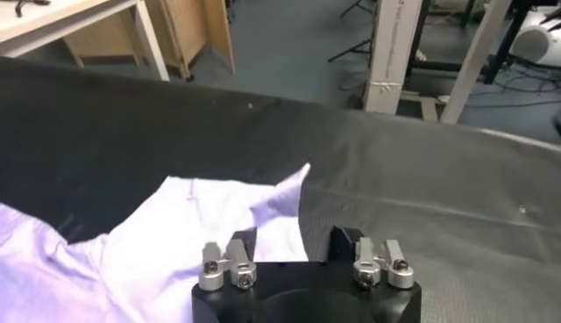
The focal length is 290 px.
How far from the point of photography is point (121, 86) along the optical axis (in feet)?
1.352

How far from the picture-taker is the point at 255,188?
0.866 ft

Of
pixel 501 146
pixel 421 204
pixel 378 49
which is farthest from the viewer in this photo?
pixel 378 49

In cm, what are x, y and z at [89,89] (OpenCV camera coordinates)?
(-27.9, -11.1, 41.3)

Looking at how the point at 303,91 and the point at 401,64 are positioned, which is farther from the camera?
the point at 303,91

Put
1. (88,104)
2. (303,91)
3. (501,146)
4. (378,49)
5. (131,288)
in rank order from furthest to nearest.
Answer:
1. (303,91)
2. (378,49)
3. (88,104)
4. (501,146)
5. (131,288)

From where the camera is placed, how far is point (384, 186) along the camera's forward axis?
0.853 feet

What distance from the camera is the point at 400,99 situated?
5.496 ft

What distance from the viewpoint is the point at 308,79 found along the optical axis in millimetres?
1965

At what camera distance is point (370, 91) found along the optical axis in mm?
1044

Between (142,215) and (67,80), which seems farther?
(67,80)

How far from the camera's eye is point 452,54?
2118 millimetres

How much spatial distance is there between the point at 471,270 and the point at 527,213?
8.0cm

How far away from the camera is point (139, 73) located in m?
2.105

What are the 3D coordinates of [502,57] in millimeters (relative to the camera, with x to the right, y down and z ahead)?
(1299, -641, 1686)

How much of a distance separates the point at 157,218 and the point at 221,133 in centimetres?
12.0

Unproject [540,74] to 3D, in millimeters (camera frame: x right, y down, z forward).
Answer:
(1677, -598, 1860)

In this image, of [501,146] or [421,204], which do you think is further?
[501,146]

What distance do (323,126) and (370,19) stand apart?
282.9 centimetres

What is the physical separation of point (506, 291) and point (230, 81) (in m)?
1.997

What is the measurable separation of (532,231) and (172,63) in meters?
2.162

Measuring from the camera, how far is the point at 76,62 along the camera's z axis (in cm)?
223.0

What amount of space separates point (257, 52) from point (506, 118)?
1746 millimetres
